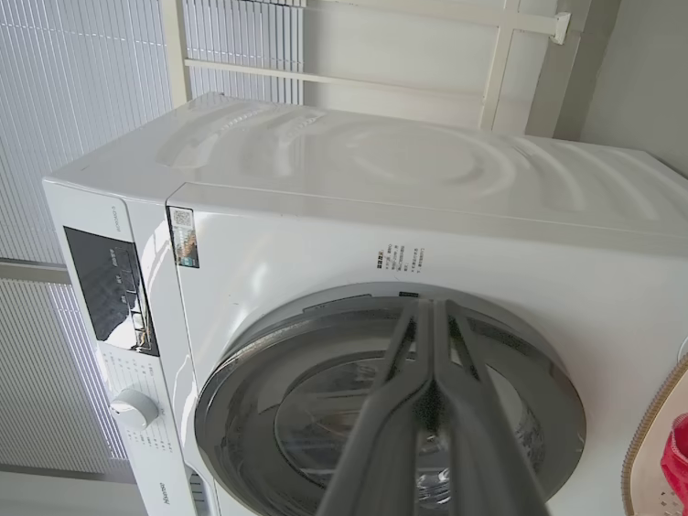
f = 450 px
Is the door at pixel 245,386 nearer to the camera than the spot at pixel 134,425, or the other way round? the door at pixel 245,386
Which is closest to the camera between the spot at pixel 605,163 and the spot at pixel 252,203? the spot at pixel 252,203
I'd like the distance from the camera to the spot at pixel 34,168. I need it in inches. approximately 58.3 inches
